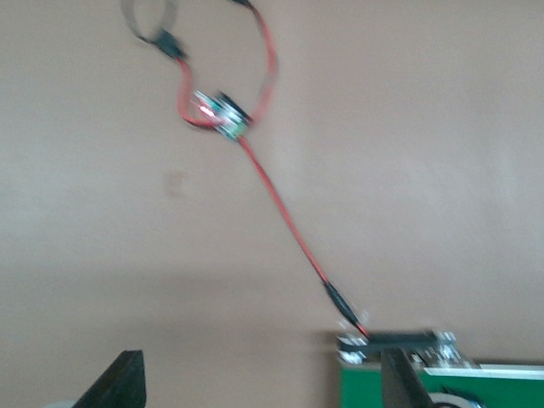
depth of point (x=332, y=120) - 45.9 cm
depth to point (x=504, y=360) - 43.2 cm
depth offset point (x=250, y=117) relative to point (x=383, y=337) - 6.1 cm
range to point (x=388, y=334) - 41.6 cm
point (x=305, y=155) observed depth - 45.9 cm
